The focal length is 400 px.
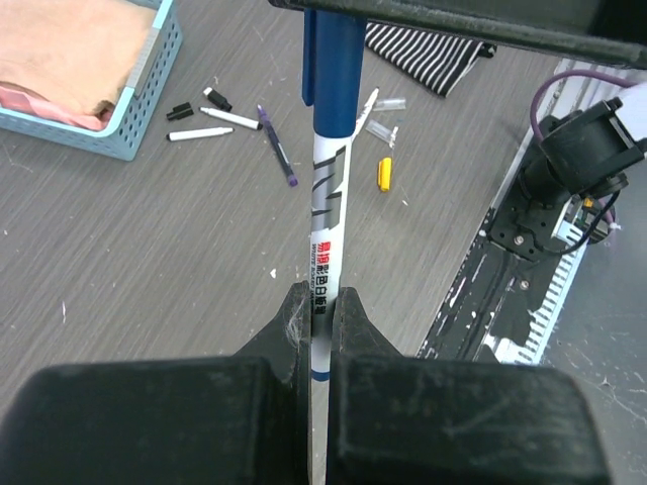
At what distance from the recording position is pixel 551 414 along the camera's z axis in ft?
0.118

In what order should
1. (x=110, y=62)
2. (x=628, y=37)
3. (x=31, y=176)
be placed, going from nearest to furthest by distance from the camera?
1. (x=628, y=37)
2. (x=110, y=62)
3. (x=31, y=176)

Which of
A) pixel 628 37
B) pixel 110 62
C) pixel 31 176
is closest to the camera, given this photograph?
pixel 628 37

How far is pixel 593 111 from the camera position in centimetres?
36.9

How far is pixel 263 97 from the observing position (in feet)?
1.711

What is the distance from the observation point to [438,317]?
46.5cm

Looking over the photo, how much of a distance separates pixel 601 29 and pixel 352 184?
1.358 feet

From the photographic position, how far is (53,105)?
40.2cm

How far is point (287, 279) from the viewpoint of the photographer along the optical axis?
1.532 ft

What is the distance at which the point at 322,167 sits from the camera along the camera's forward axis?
0.110m

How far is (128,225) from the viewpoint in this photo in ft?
1.548

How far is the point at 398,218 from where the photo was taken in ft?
1.613

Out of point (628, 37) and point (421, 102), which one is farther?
point (421, 102)

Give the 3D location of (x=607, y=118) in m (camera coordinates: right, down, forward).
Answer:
(0.263, -0.117, 0.364)

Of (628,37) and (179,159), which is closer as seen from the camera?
(628,37)

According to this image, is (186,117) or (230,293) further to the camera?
(186,117)

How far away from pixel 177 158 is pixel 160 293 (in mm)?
170

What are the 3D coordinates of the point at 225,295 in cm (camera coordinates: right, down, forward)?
(-11.3, 6.0, 45.9)

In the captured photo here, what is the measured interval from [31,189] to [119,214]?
0.114 metres

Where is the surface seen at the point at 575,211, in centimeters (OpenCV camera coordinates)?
(32.5, -4.2, 50.6)

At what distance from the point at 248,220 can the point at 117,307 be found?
0.178 metres

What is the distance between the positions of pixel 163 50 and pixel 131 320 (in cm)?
32.9

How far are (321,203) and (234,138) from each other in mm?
425
